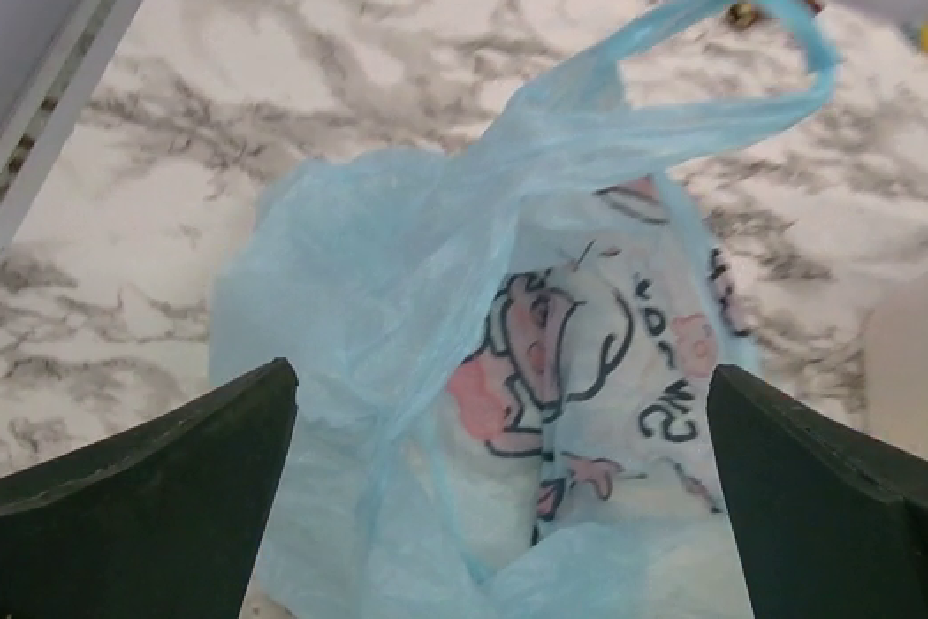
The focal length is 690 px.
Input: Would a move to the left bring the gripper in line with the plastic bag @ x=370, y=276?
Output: yes
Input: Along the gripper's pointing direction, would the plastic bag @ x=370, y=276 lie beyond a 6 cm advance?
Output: yes
